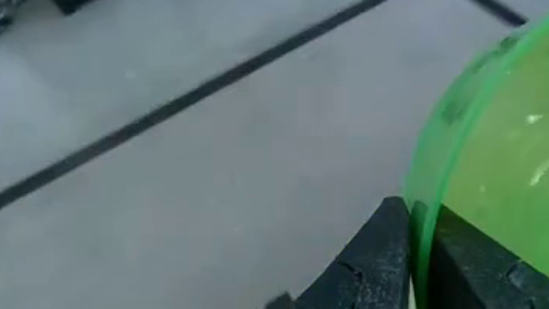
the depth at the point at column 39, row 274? 155 cm.
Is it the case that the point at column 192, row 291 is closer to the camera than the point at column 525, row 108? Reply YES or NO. NO.
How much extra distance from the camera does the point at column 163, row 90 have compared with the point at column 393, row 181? 60 cm.
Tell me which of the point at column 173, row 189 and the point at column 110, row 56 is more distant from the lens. The point at column 110, row 56.
